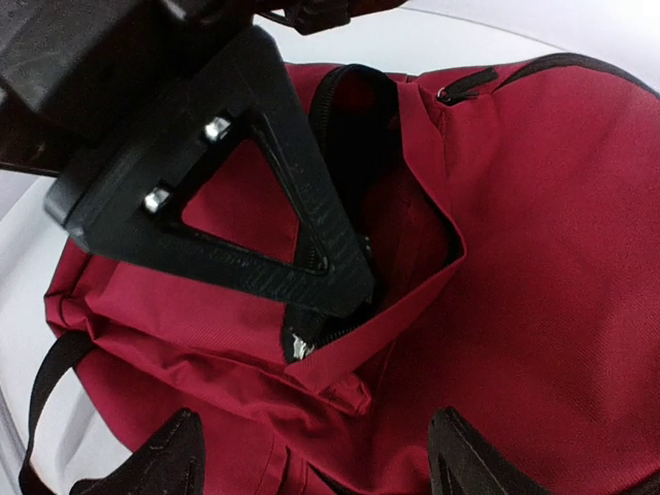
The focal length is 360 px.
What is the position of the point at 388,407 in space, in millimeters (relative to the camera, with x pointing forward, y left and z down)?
(145, -29, 71)

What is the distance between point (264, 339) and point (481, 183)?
0.155m

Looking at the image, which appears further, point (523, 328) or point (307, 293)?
point (523, 328)

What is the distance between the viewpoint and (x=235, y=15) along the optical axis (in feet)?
0.218

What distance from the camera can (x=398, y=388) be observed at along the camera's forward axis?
5.88 inches

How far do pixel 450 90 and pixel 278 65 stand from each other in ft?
0.691

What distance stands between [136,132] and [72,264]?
0.641 ft

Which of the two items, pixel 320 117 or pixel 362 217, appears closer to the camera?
pixel 320 117

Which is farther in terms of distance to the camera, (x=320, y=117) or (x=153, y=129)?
(x=320, y=117)

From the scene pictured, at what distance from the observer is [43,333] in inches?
9.76

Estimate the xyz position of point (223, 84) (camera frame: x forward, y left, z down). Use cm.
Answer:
(7.4, 2.3, -3.8)

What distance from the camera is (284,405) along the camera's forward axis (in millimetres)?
153

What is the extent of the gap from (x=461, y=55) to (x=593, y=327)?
36.6 cm

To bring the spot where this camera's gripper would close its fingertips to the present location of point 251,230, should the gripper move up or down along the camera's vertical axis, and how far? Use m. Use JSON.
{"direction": "up", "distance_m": 0.058}

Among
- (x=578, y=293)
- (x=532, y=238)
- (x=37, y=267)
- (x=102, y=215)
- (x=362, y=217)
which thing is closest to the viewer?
(x=102, y=215)

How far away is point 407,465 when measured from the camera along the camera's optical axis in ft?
0.387

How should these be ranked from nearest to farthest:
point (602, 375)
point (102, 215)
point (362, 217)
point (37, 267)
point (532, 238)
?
1. point (102, 215)
2. point (602, 375)
3. point (532, 238)
4. point (362, 217)
5. point (37, 267)

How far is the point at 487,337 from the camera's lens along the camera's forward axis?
142 mm

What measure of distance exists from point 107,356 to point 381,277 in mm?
174

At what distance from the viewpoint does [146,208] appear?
0.077m

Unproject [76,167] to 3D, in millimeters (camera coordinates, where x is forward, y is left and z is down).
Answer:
(67, 57, -19)

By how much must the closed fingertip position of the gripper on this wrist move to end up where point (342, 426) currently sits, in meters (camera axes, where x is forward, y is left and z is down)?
(0.053, -0.007, 0.029)

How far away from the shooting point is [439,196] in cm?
16.8

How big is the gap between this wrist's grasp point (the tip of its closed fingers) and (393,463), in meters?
0.050

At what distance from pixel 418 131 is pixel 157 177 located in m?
0.151

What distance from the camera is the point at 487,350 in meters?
0.138

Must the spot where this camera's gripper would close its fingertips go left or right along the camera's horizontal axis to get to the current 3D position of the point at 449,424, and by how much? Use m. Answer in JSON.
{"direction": "right", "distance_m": 0.030}
